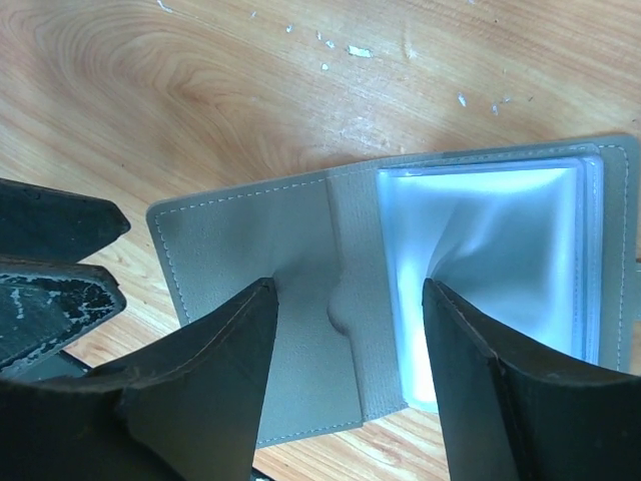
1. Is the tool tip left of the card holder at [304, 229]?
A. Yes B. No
B.
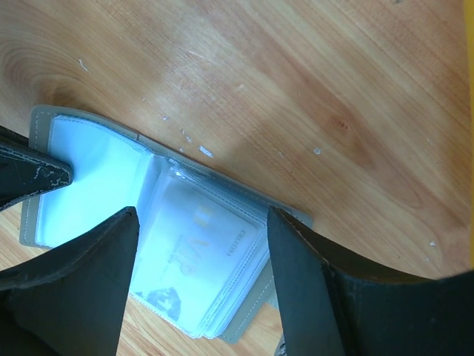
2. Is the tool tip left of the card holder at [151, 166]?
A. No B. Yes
A.
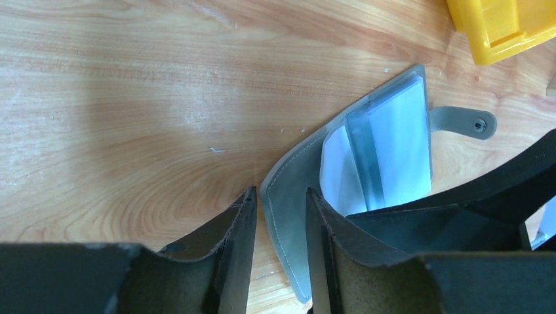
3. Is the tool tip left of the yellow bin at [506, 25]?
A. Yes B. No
A.
